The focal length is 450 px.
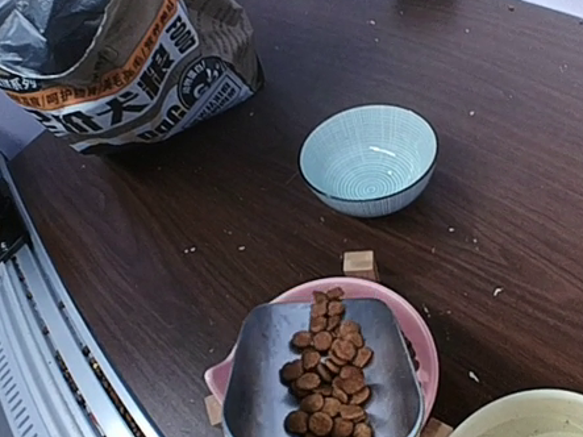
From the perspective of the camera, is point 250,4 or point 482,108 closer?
point 482,108

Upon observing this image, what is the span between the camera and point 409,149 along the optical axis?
14.11 inches

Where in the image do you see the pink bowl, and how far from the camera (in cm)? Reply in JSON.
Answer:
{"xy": [416, 328], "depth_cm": 25.3}

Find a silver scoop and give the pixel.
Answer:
(271, 392)

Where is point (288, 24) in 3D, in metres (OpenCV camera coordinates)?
(-0.007, -0.305, 0.659)

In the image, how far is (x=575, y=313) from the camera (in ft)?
0.892

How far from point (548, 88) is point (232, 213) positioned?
1.198 ft

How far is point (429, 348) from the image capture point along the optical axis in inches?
9.47

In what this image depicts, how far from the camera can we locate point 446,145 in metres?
0.407

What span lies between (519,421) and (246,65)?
430 mm

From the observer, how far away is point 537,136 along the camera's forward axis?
15.14 inches

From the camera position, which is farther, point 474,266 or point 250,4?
point 250,4

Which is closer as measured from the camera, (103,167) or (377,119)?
(377,119)

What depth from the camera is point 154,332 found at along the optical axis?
1.197 feet

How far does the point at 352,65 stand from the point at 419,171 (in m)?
0.251

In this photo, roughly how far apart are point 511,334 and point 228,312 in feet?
0.720

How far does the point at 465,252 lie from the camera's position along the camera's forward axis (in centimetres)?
33.2

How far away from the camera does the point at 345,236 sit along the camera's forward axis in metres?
0.374

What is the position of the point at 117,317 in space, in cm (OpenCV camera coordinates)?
(-16.1, 9.0, 38.6)
